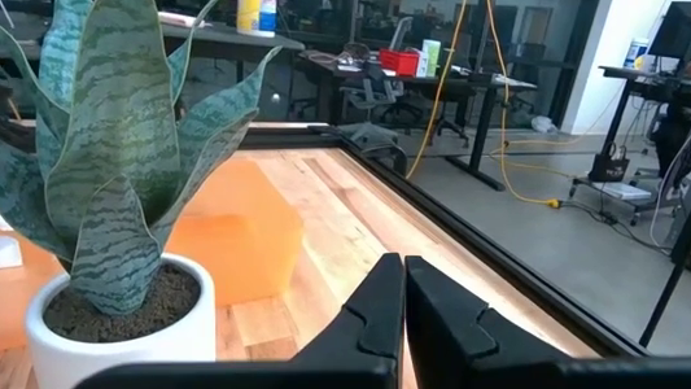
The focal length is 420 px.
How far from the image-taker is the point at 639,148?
3.309 m

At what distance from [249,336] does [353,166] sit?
42.3 cm

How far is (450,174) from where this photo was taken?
3.234 metres

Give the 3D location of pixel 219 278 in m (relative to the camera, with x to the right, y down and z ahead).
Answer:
(-0.099, 0.067, 0.338)

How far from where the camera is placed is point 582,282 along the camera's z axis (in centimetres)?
196.8

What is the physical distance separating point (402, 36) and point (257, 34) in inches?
83.65

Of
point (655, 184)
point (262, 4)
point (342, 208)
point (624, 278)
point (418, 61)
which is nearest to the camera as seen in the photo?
point (342, 208)

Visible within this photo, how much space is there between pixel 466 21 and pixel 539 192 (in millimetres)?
1560

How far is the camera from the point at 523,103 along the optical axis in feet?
13.781

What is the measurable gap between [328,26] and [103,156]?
3511 millimetres

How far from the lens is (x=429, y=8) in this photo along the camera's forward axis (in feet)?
11.268

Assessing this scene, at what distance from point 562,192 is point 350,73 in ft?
6.065

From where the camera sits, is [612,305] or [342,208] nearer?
[342,208]

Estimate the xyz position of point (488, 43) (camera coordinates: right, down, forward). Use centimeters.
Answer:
(119.8, -126.4, 343.6)

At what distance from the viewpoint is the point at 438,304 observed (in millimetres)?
74

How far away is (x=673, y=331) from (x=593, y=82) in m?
2.997

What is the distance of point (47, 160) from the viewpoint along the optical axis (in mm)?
207

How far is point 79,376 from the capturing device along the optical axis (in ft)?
0.683

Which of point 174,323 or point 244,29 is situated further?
point 244,29

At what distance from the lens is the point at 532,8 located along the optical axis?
379.6 cm

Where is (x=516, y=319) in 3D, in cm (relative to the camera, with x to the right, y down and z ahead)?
(15.4, 11.3, 36.6)

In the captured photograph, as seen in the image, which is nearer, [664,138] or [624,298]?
[624,298]

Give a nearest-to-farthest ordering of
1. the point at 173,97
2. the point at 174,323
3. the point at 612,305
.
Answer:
the point at 173,97 → the point at 174,323 → the point at 612,305
